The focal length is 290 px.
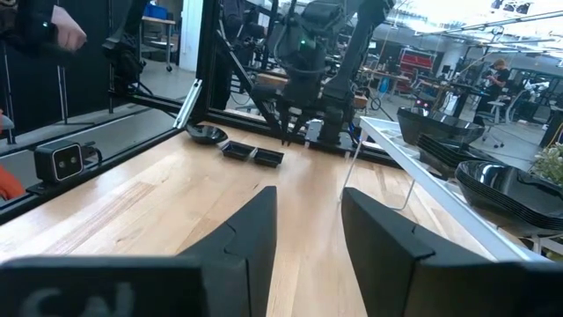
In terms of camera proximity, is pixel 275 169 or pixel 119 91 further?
pixel 119 91

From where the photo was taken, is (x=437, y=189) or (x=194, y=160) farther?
(x=194, y=160)

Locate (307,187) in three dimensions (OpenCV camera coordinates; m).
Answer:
(0.049, 0.052, 0.546)

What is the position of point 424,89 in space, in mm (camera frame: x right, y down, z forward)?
(1959, -964, 3896)

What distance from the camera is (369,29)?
658mm

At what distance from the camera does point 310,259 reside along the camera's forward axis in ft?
1.181

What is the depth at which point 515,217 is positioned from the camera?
0.646 feet

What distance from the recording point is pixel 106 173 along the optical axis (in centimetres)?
44.7

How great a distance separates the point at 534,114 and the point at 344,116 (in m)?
4.475

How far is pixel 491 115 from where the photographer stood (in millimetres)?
3862

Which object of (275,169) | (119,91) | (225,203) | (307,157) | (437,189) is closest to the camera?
(437,189)

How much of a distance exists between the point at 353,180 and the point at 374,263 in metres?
0.554

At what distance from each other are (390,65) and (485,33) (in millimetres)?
1223

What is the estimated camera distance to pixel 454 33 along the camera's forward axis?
12.220 ft

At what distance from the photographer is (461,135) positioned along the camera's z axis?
0.355 meters

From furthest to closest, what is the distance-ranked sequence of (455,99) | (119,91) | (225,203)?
(455,99)
(119,91)
(225,203)

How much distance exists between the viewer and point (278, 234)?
15.49 inches

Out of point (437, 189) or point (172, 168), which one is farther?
point (172, 168)

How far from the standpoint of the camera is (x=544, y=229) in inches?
7.49

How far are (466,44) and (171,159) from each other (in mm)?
4429

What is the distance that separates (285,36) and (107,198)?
0.378 metres

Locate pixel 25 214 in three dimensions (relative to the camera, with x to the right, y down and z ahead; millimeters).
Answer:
(-300, 64, 332)

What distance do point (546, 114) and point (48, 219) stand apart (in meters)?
5.152
